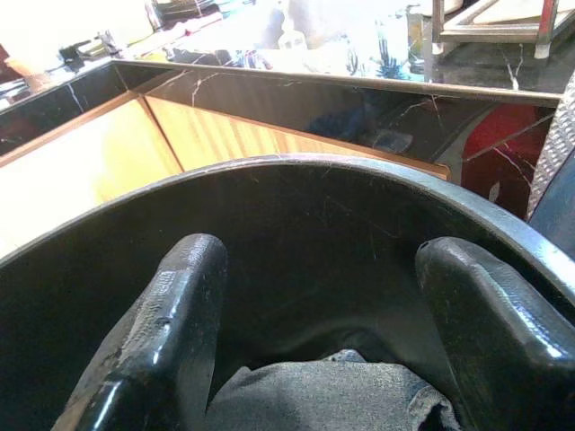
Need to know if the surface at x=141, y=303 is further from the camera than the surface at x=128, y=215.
no
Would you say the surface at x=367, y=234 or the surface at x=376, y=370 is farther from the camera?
the surface at x=376, y=370
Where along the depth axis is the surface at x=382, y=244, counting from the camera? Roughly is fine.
186 millimetres
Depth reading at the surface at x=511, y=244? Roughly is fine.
104 millimetres
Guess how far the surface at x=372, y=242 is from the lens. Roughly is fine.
192 millimetres
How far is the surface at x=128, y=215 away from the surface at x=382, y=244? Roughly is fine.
157 millimetres
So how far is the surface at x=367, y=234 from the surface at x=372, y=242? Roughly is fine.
5 millimetres
